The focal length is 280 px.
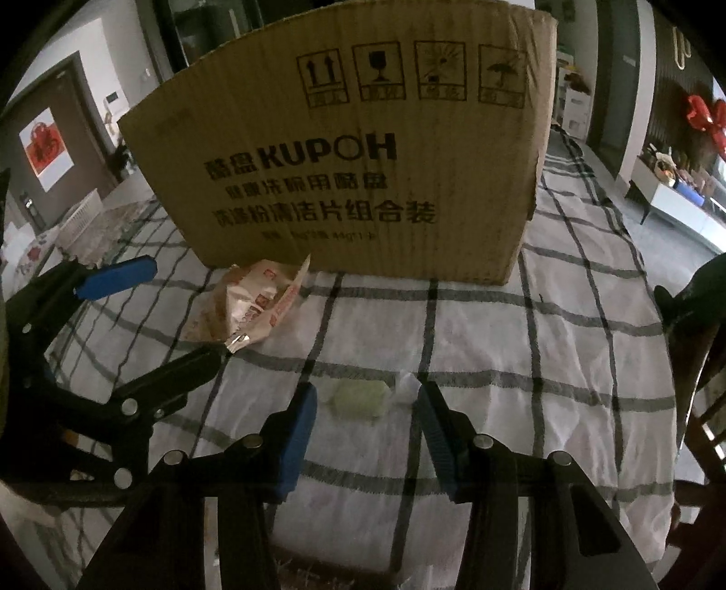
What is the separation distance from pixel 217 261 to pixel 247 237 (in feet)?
0.170

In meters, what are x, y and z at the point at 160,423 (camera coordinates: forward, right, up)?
(0.131, -0.131, -0.070)

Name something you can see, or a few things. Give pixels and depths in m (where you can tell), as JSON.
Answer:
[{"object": "small pale green wrapped candy", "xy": [360, 400], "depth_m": 0.124}, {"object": "tablecloth", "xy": [566, 341], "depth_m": 0.126}, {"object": "white basket", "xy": [84, 218]}]

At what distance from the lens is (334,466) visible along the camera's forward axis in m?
0.113

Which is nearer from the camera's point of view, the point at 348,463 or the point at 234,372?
the point at 348,463

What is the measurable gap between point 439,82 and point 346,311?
0.125m

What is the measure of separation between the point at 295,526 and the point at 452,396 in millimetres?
96

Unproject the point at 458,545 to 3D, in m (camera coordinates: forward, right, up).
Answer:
(0.082, 0.038, -0.097)

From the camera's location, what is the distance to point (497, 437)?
0.353 ft

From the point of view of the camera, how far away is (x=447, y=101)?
7.4cm

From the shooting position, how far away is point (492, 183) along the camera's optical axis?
9.8 cm

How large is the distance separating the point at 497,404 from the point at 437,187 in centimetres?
10.2

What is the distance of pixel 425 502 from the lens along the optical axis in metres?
0.098

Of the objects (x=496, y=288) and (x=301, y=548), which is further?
(x=496, y=288)

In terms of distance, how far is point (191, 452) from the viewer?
0.120 meters

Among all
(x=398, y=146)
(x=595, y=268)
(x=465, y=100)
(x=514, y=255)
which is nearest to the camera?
(x=465, y=100)

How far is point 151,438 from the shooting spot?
4.94 inches

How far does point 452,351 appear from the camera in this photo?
13.7 centimetres
